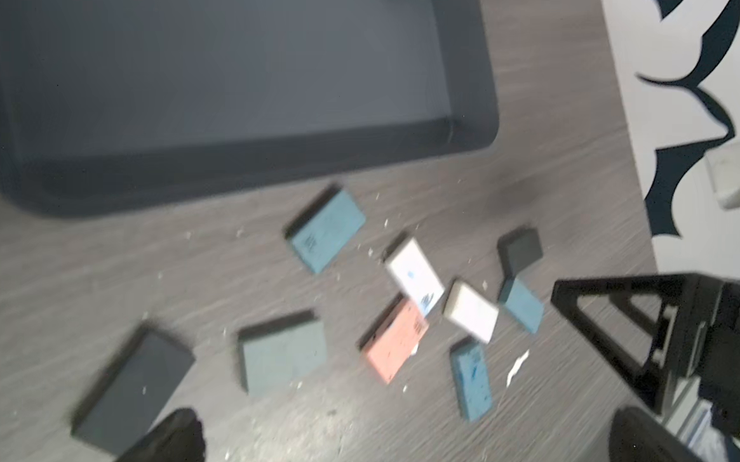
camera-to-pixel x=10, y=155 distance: 0.182 m
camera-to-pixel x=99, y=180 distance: 0.200 m
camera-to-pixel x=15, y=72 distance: 0.185 m
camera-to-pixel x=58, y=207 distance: 0.177 m
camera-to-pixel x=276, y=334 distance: 0.235 m
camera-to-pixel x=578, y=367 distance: 0.407 m
